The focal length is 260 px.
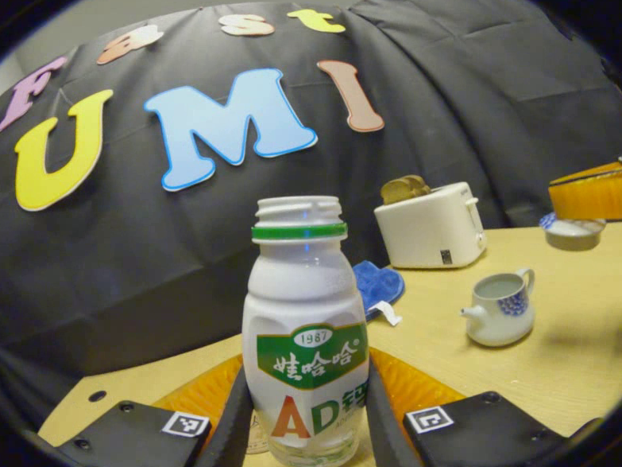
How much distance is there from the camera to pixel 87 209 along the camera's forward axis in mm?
411

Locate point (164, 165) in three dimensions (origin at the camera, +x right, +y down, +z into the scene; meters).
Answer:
(-0.320, -0.172, 0.473)

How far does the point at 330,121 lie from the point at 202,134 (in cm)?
31.9

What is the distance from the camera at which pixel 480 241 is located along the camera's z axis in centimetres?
40.6

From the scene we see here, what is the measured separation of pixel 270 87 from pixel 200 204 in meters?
0.386

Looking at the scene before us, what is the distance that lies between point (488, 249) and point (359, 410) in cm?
50.4

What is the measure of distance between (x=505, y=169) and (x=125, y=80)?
108.8 cm

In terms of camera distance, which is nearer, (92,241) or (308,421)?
(308,421)

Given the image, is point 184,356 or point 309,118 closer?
point 184,356

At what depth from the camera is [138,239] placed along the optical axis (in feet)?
1.479

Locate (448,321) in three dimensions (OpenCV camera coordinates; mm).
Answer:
(184, 130, 284)

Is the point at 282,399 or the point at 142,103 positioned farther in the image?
the point at 142,103

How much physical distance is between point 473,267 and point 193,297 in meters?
0.567

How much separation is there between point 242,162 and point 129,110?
0.356 m

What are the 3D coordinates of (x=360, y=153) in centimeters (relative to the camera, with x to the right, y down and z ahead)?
(12.8, -23.6, 61.9)

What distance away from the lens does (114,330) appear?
1.363 ft

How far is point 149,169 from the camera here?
463 mm

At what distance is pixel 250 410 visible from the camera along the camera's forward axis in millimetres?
92

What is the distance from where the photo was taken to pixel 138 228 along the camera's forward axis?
0.452m

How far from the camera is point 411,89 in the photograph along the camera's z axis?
633 mm

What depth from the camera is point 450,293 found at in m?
0.356
